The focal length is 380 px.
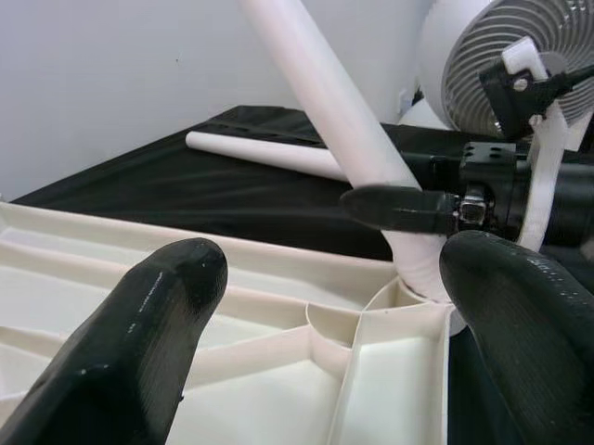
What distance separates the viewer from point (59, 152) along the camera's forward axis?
482mm

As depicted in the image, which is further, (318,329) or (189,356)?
(318,329)

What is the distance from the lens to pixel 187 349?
3.11 inches

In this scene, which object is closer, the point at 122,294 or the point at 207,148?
the point at 122,294

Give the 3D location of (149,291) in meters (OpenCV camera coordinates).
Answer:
(-0.027, 0.013, 0.069)

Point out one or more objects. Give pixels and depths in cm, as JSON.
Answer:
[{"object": "white fan", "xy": [501, 56], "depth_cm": 17.8}]

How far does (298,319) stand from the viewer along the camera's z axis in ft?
0.877

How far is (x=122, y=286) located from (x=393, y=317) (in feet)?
0.684

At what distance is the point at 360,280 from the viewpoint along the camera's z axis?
0.983 feet

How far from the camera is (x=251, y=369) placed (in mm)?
250

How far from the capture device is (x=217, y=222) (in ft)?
1.341

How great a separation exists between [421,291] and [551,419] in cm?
19.9

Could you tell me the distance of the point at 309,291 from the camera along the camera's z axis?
304 millimetres

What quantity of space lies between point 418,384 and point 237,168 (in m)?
0.367

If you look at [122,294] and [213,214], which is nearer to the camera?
[122,294]

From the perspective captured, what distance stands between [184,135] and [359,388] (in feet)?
1.652

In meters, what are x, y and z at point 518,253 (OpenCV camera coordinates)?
(0.045, 0.007, 0.078)

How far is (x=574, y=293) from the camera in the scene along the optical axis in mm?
65
